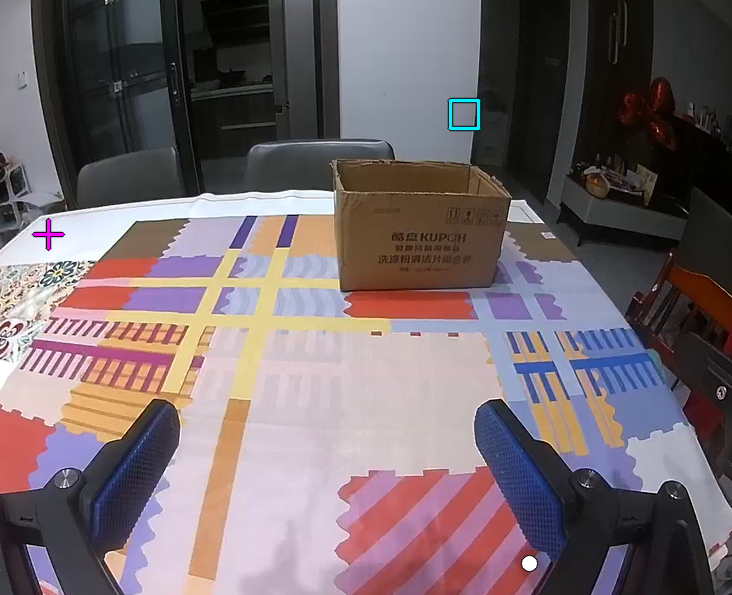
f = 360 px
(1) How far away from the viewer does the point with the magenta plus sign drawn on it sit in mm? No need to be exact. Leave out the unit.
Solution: 693
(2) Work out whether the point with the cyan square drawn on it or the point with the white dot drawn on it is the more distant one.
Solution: point with the cyan square drawn on it
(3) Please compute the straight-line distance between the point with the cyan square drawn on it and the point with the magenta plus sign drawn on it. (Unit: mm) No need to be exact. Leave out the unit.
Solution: 1624
